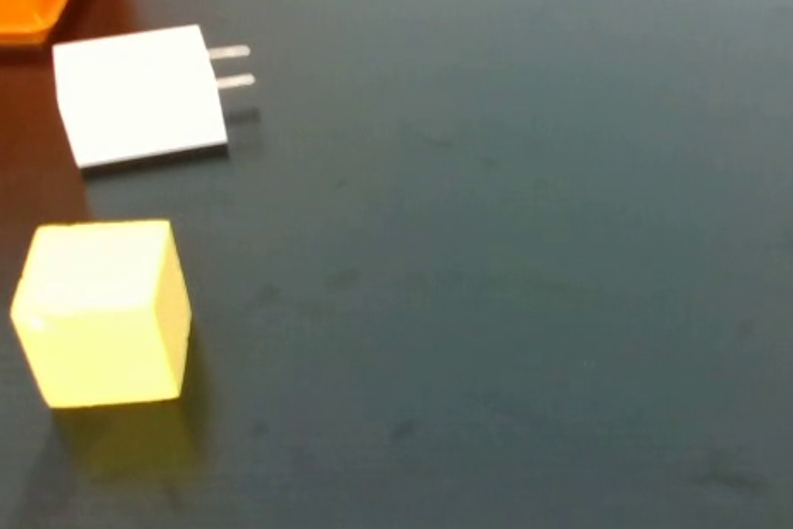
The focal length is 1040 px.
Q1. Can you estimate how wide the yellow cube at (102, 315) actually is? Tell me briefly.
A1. Maybe 5.2 centimetres.

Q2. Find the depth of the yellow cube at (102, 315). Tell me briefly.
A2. 27.8 centimetres from the camera.

